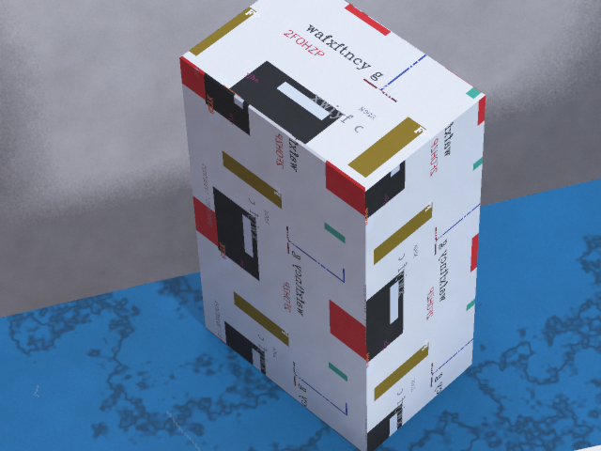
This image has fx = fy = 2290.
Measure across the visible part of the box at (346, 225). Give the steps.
Real size ≈ 11.3 cm
Edge pixels: (196, 225), (478, 225)
Size in the image = 478 - 196 = 282 px
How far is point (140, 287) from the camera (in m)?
0.97
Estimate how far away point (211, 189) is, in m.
0.88
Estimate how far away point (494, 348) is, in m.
0.95
